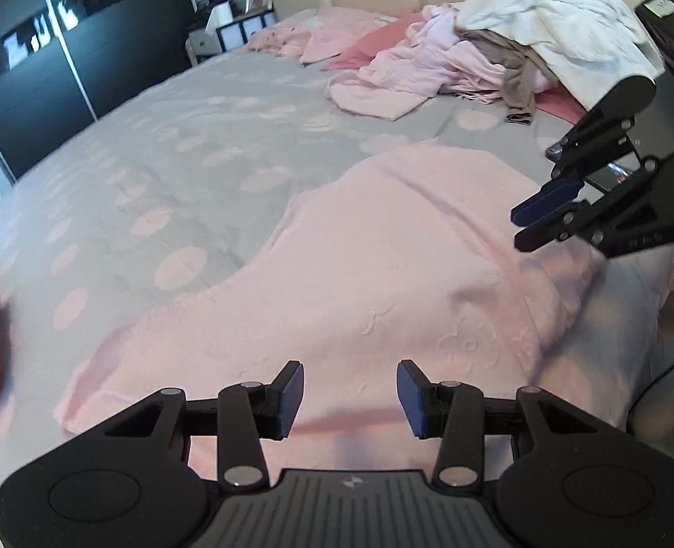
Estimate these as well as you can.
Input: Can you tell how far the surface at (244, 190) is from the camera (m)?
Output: It's roughly 0.488m from the lens.
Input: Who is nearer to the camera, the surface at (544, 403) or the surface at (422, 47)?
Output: The surface at (544, 403) is closer to the camera.
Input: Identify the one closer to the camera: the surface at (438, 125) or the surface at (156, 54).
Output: The surface at (438, 125) is nearer.
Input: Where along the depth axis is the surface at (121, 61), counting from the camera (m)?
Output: About 1.766m.
